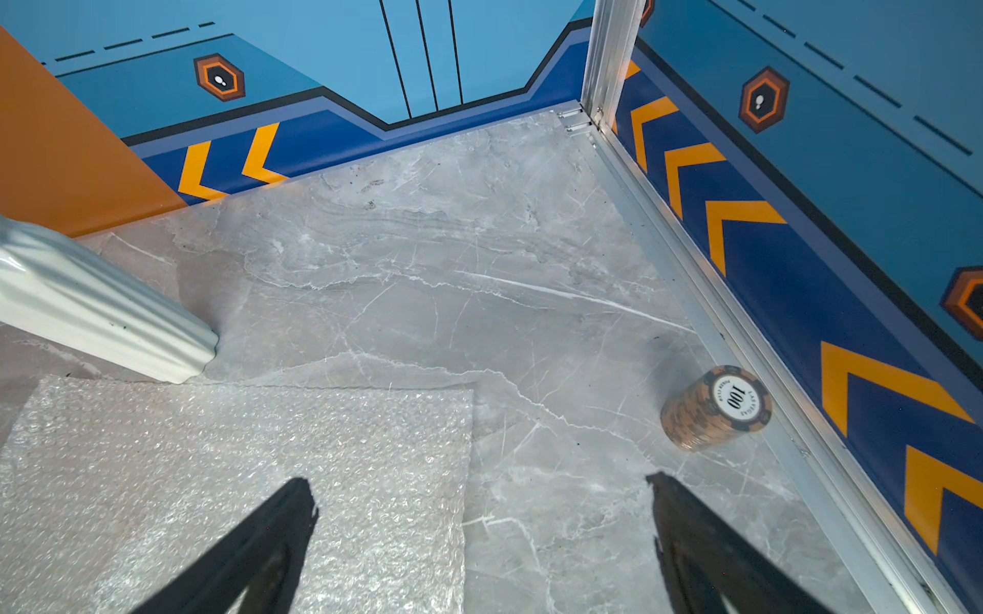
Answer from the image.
Relative to the jaws, the side-to-side position of the bubble wrap seen at 239,466 is 204 millimetres to the left.
The remaining forward travel before the fingers are even with the bubble wrap seen at 239,466 is 135 millimetres.
